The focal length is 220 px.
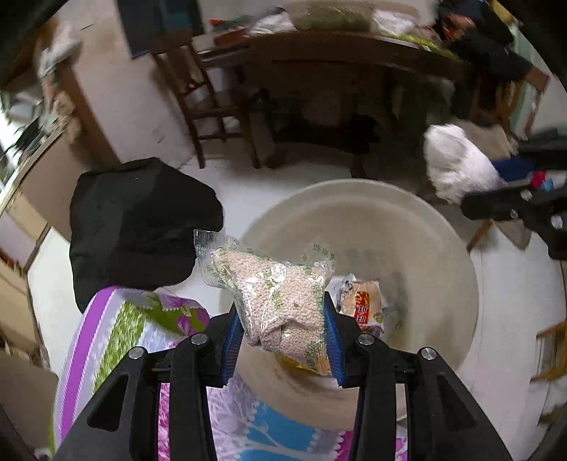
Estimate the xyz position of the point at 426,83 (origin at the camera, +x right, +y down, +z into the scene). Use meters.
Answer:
(0.888, -0.966, 0.848)

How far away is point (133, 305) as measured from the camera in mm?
242

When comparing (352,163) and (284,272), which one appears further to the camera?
(352,163)

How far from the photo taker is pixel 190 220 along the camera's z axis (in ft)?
3.044

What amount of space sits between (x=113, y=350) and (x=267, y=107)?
1448 mm

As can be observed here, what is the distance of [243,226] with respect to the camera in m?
1.008

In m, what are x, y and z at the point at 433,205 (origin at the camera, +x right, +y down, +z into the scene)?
(0.755, -0.176, 0.887)

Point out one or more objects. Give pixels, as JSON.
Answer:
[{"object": "clear packet", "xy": [283, 301]}]

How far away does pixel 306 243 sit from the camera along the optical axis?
0.849ft

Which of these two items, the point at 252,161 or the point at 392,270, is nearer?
the point at 392,270

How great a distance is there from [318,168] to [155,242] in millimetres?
904

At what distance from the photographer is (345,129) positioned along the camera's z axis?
1016 millimetres

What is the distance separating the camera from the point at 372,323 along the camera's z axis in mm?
291

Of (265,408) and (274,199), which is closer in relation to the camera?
(265,408)

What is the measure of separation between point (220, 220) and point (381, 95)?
143.1cm

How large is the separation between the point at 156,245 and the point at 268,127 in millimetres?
1095

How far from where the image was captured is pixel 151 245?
77.5cm

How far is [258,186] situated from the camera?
113.9 centimetres
